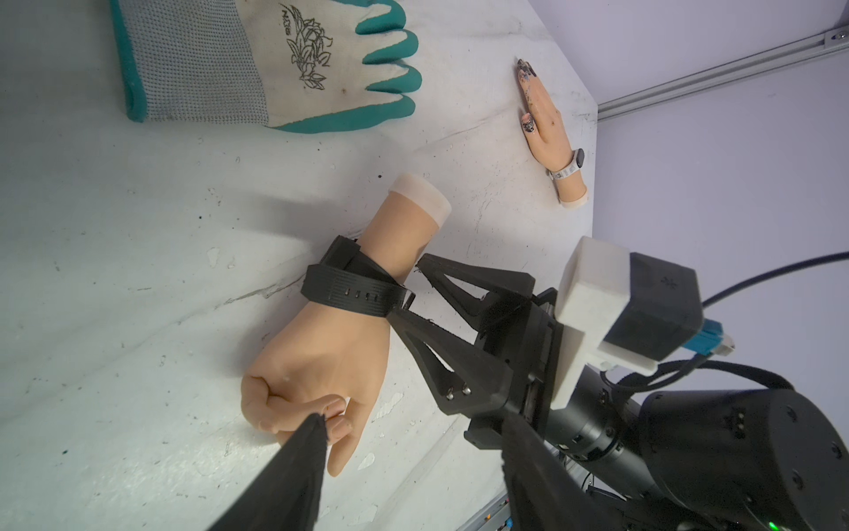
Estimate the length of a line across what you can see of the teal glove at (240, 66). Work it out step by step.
Real size ≈ 19.4 cm
Edges: (121, 66), (409, 66)
Size in pixels = 409 - 121 = 288 px
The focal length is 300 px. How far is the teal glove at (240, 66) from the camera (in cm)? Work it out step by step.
Depth = focal length * real size / size in pixels = 300 * 19.4 / 288 = 20.2 cm
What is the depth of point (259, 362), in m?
0.19
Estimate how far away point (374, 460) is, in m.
0.28
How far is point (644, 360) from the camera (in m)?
0.13
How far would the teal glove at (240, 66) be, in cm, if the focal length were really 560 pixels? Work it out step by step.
Depth = focal length * real size / size in pixels = 560 * 19.4 / 288 = 37.7 cm
